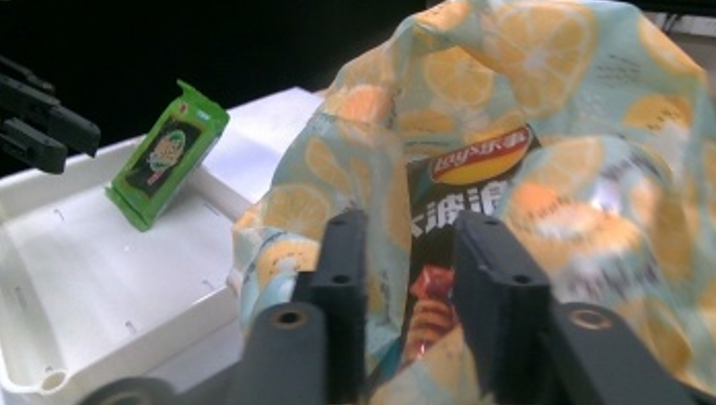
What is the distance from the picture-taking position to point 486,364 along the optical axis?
7.9 centimetres

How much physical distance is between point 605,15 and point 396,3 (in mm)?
1344

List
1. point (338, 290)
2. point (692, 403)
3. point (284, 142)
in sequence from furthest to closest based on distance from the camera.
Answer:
point (284, 142) > point (338, 290) > point (692, 403)

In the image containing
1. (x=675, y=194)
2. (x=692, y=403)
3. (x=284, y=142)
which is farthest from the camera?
(x=284, y=142)

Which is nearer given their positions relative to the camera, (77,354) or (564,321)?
(564,321)

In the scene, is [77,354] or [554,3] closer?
[554,3]

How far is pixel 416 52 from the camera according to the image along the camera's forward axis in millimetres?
230

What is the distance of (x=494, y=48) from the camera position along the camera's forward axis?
204 millimetres

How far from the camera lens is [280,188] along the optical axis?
0.25 metres

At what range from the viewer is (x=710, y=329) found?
0.443 feet

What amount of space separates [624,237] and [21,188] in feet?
1.85

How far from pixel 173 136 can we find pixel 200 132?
0.04 m

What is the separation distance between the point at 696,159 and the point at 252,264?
198mm

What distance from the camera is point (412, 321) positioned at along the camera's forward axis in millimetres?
197

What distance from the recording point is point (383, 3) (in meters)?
1.43

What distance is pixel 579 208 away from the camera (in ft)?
0.47

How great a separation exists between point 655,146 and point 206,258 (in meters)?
0.35

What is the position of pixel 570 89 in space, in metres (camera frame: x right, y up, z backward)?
(0.094, 0.050, -0.195)

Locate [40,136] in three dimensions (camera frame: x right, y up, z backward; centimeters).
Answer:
(-20.6, 4.3, -29.6)

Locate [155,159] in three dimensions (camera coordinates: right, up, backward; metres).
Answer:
(-0.219, 0.047, -0.492)

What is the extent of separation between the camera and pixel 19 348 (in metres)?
0.33

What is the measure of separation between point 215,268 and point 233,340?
89 millimetres
